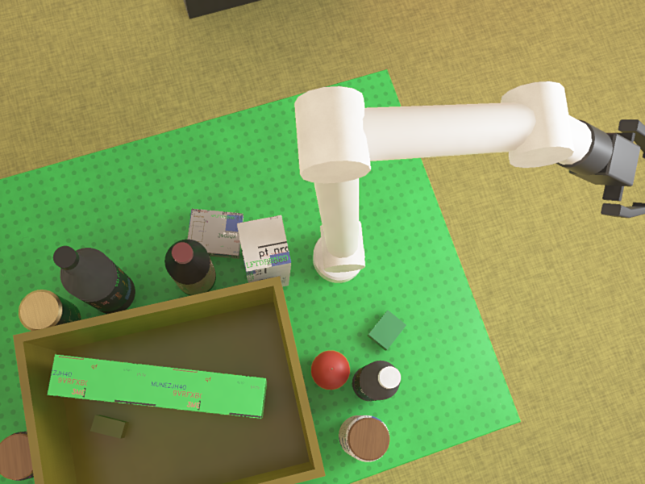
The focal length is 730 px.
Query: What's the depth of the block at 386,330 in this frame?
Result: approximately 1.25 meters
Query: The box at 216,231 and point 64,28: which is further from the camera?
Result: point 64,28
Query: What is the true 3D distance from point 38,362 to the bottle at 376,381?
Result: approximately 0.52 meters
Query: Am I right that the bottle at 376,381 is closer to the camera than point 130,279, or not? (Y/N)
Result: Y
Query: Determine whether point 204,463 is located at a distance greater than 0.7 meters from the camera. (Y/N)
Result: Y
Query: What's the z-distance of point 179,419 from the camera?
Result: approximately 1.22 meters
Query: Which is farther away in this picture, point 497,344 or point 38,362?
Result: point 497,344
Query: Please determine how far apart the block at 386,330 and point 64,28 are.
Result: approximately 1.51 meters
